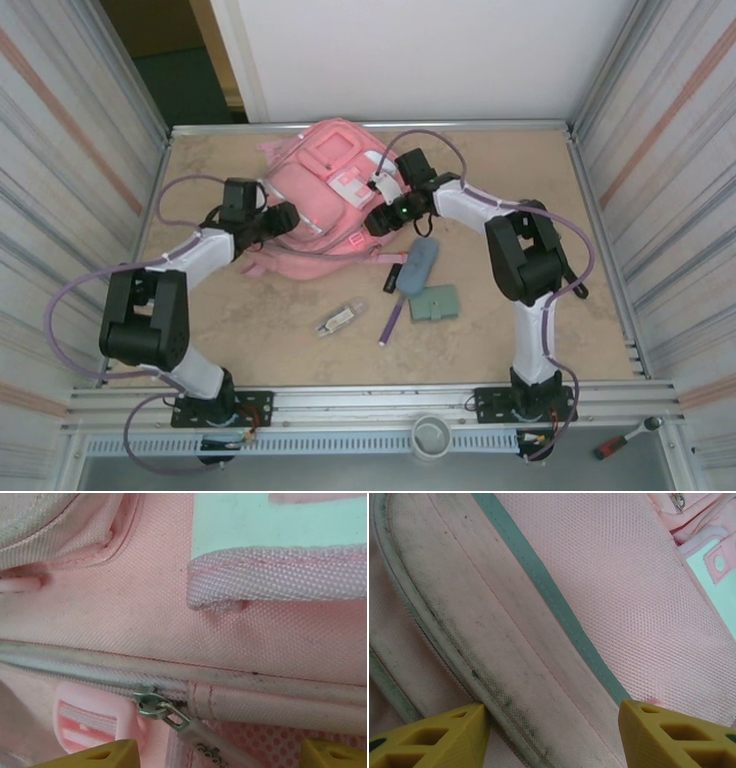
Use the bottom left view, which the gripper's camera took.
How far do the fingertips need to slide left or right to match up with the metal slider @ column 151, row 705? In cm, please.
left 2.0 centimetres
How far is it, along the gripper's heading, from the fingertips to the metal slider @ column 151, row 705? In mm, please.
approx. 7 millimetres
